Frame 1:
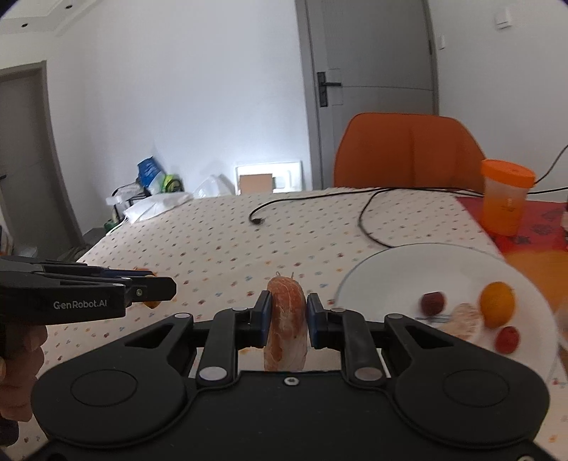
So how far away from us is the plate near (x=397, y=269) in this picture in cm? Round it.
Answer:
26
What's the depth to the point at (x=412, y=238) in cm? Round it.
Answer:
36
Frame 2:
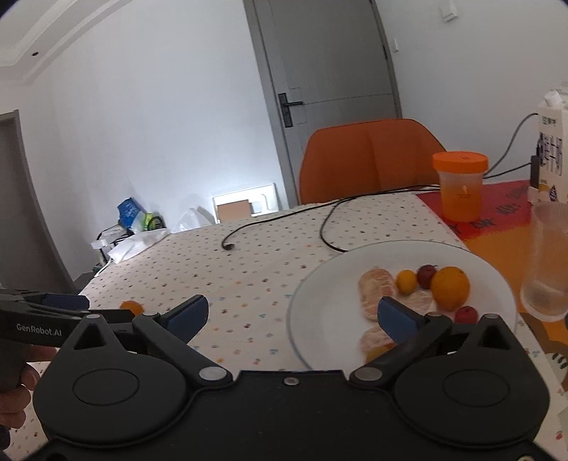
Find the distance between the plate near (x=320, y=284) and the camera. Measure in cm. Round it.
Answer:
27
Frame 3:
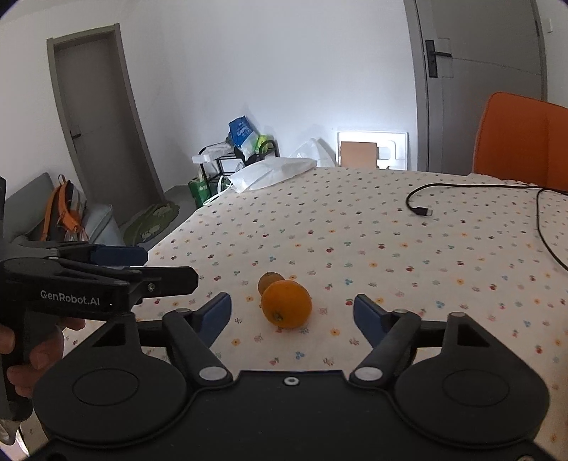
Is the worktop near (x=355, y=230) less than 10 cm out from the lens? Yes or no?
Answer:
No.
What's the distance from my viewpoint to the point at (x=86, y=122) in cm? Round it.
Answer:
173
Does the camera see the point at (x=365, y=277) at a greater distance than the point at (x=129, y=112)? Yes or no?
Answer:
No.
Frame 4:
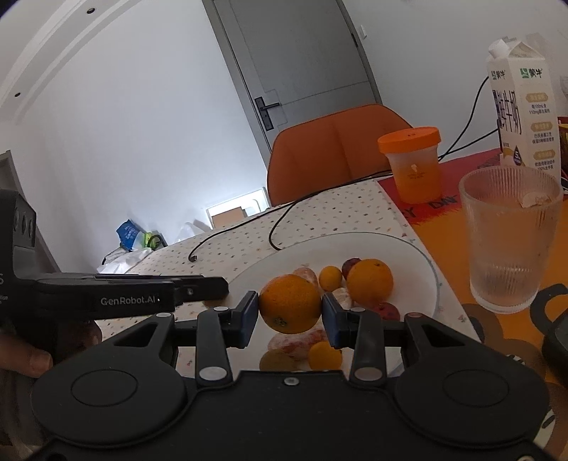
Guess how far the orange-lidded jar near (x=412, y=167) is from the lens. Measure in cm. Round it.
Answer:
36
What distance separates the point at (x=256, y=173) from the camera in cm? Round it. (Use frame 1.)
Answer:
181
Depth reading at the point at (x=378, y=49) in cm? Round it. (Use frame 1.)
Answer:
131
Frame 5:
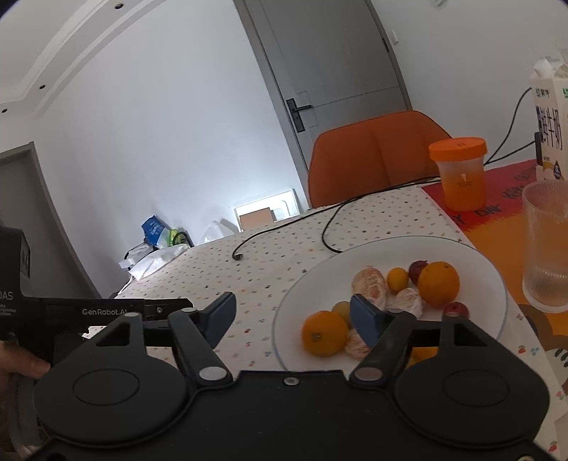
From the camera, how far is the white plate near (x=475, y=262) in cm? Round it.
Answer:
20
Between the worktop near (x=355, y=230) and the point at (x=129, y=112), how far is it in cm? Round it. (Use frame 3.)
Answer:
270
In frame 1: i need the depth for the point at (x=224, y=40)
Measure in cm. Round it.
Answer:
141
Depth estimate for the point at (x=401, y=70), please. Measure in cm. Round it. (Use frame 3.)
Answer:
125
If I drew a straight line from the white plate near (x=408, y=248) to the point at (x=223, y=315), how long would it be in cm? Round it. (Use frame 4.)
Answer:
18
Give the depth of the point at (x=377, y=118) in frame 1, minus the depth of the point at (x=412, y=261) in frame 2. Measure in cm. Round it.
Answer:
42
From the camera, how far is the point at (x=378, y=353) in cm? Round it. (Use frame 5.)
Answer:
7
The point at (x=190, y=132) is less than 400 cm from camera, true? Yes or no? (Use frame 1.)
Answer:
Yes.
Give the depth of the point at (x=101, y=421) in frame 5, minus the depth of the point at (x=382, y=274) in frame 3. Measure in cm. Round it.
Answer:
-21
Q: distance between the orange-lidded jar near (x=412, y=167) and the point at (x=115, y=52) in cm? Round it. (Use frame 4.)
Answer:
230
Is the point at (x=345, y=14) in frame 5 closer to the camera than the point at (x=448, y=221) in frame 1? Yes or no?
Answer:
No.
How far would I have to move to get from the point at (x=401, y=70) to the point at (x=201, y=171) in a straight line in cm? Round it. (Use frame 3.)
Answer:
166
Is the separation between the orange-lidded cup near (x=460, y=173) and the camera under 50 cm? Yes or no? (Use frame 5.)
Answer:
Yes.
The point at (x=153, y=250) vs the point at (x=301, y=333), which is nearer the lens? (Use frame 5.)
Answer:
point at (x=301, y=333)
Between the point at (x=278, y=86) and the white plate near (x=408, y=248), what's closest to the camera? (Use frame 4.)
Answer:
white plate near (x=408, y=248)
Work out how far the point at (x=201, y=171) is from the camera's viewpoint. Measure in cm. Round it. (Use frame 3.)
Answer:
204
